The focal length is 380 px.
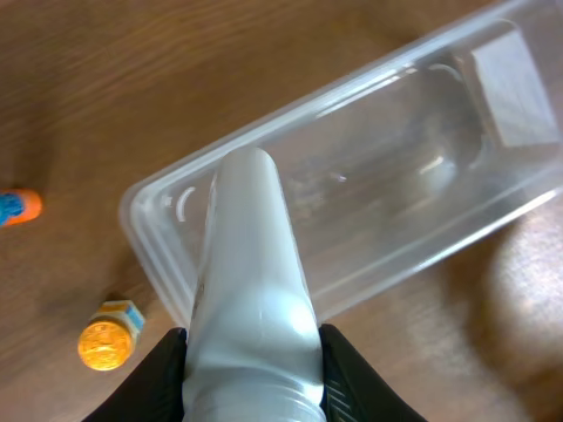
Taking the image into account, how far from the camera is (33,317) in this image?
0.31 m

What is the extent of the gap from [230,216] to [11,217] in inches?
9.19

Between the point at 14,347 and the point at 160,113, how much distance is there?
23.9 centimetres

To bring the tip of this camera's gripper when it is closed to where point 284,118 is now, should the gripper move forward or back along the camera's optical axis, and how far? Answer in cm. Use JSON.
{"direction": "forward", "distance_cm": 14.5}

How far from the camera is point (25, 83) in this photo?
0.972 feet

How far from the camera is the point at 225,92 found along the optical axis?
1.059 feet

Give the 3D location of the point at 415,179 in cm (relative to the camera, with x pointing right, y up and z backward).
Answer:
(12.2, 2.8, -35.6)

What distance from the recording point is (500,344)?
0.39m

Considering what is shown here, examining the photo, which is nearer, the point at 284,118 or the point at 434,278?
the point at 284,118

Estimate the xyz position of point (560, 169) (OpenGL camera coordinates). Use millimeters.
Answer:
(204, 31, -290)

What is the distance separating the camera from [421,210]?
360 mm

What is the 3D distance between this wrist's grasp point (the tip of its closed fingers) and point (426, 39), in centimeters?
23.4

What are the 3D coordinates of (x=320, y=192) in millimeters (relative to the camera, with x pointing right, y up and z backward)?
(34, 16, -343)

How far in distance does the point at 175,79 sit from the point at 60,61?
0.09 metres

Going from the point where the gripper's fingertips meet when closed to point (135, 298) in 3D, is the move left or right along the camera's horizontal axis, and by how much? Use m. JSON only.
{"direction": "left", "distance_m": 0.121}

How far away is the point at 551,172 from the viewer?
29.2cm

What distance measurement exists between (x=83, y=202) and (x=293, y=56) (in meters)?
0.22

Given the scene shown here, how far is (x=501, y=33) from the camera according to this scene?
0.30 m

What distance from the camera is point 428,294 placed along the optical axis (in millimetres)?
370

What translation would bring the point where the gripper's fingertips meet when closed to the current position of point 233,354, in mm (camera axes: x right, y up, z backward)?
(-3, 4, 17)

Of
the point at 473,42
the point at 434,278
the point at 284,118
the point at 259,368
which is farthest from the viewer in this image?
the point at 434,278

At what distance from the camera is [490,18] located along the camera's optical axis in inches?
10.09

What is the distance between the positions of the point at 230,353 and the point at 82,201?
0.28 metres

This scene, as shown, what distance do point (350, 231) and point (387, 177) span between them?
2.34 inches

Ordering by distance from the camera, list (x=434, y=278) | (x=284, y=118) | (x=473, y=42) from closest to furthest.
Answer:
(x=284, y=118) → (x=473, y=42) → (x=434, y=278)
